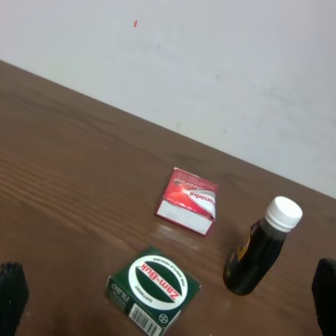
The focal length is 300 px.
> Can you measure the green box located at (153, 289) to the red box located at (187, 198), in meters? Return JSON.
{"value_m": 0.141}
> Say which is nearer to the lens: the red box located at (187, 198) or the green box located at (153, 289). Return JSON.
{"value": "green box"}
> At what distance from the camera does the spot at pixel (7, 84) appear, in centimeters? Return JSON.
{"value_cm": 54.5}
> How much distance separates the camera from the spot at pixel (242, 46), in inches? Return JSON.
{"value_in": 20.1}
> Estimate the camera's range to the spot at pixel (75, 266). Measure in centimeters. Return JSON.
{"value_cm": 28.3}
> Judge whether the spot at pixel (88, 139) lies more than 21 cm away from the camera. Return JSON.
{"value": true}
